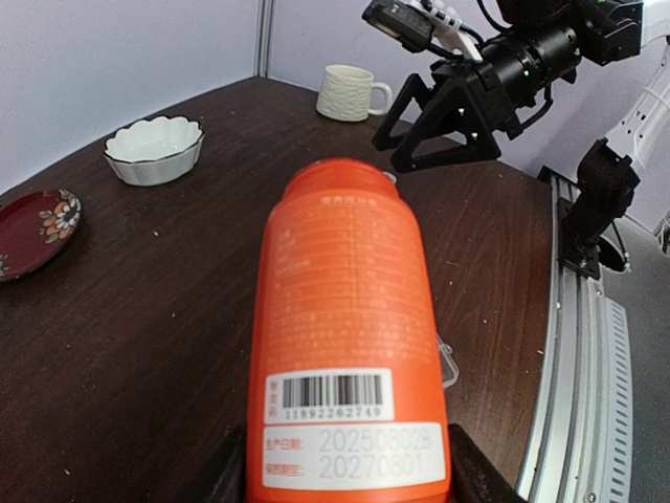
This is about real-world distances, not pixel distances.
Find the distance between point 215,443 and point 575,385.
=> That's roughly 33.2 cm.
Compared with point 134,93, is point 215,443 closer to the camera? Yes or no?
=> Yes
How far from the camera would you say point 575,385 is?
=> Point 575,385 sits about 28.9 cm away.
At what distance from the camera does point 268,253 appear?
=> It's 9.7 cm away.
